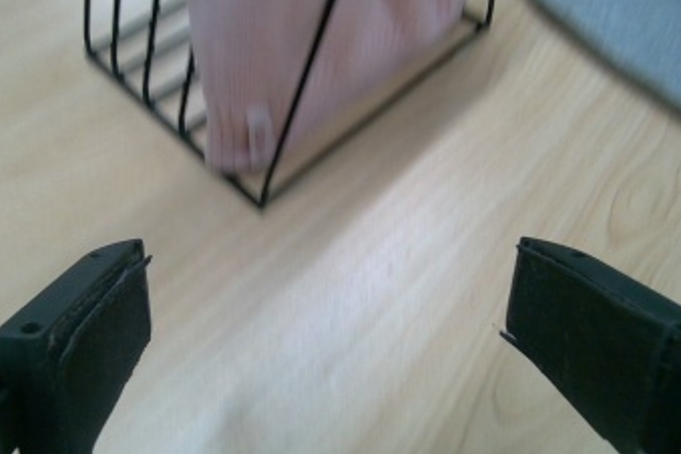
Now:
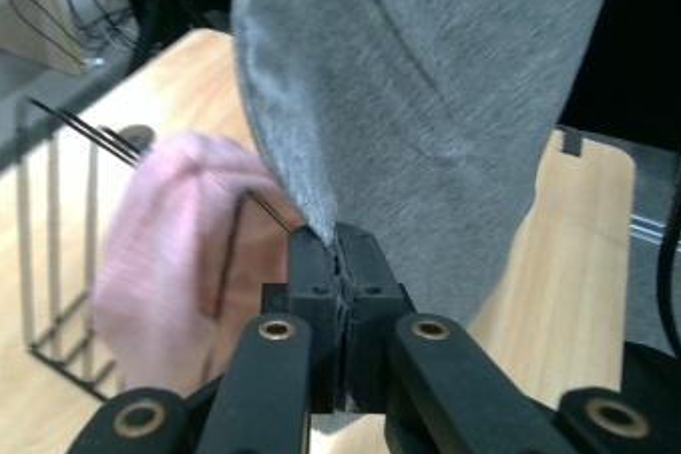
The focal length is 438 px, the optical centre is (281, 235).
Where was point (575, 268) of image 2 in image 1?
out of view
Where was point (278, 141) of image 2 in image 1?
moved
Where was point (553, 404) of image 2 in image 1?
out of view
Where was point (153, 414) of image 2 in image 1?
on the gripper
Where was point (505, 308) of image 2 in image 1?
out of view
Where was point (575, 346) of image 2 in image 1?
out of view
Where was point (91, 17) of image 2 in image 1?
out of view
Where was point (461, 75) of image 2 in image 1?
out of view
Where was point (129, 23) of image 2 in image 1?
out of view
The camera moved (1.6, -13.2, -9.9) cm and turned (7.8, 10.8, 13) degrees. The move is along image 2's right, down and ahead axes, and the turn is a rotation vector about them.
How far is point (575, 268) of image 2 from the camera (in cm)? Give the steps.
In image 1: out of view, so can't triangulate
Depth ~ 39.8 cm
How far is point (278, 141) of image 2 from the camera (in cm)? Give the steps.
In image 1: it moved, so can't triangulate
Depth ~ 10.0 cm
